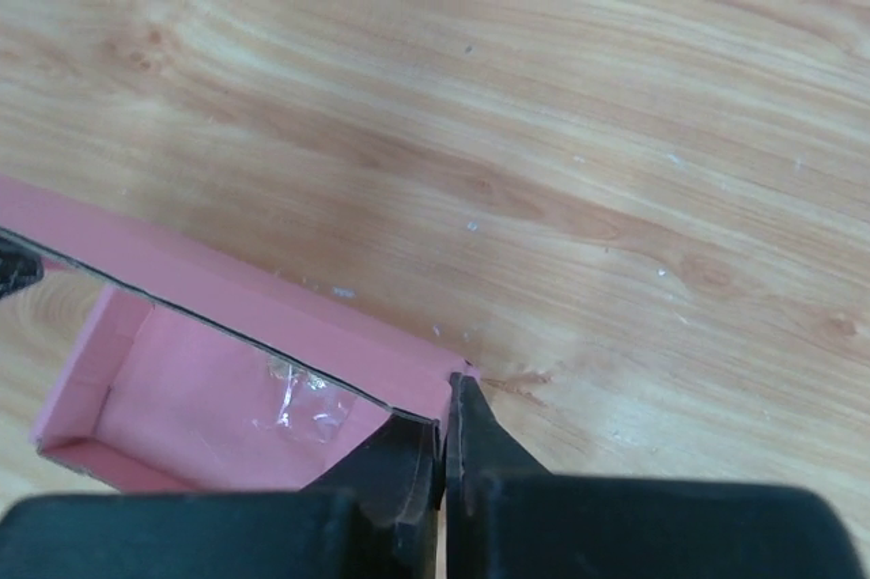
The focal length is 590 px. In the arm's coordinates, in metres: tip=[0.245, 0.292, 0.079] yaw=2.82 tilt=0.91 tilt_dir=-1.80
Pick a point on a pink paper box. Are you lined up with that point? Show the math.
Pink paper box: at (165, 400)
Spot straight below the gripper: (449, 376)
Gap right in the image ~ -0.112 m
Gap up in the image ~ -0.009 m
Image right, in the arm's axes = (cos(yaw), sin(yaw)) = (cos(2.82), sin(2.82)) = (-0.949, 0.316)
Image up, in the arm's axes = (-sin(yaw), cos(yaw)) = (-0.316, -0.949)
Move = gap right * image right + gap up * image up = -0.112 * (-0.949, 0.316) + (-0.009) * (-0.316, -0.949) = (0.109, -0.027) m
Goal = tip + move = (0.245, 0.292) + (0.109, -0.027) = (0.354, 0.265) m
Length of the move = sqrt(0.109**2 + (-0.027)**2) = 0.112 m
Lined up (within 0.02 m)? 0.112 >= 0.02, so no
